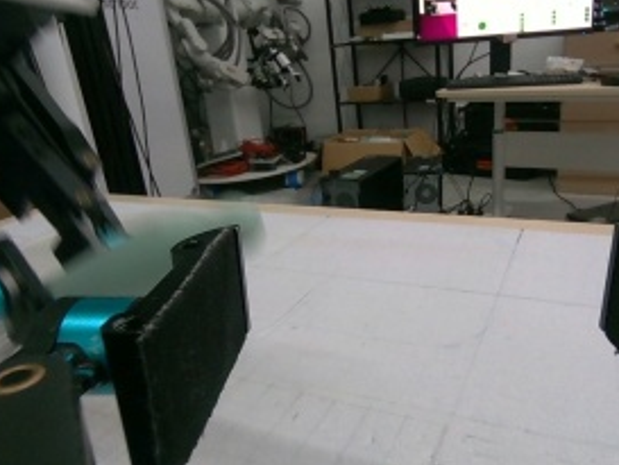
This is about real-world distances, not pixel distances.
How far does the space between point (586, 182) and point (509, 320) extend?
8.532 ft

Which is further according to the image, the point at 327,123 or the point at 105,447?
the point at 327,123

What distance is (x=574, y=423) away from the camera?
0.209 meters

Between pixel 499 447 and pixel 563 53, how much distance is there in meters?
2.648

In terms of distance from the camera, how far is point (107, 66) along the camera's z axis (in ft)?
4.507

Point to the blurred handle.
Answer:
(143,250)

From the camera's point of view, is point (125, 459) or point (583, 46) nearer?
point (125, 459)

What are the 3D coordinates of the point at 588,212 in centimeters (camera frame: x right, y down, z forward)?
(125.2, -9.3, 207.0)

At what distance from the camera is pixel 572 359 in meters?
0.250

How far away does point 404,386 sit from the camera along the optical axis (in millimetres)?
252

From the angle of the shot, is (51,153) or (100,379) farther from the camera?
(51,153)

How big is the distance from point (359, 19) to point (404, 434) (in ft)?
10.484

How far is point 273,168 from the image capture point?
2.892 meters

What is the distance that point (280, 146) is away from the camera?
3147mm

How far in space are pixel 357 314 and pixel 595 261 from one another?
188 millimetres

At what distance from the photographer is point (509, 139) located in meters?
1.917

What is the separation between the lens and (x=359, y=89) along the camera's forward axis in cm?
325.4

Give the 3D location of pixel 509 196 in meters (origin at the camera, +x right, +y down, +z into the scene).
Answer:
(1.068, -0.195, 2.524)
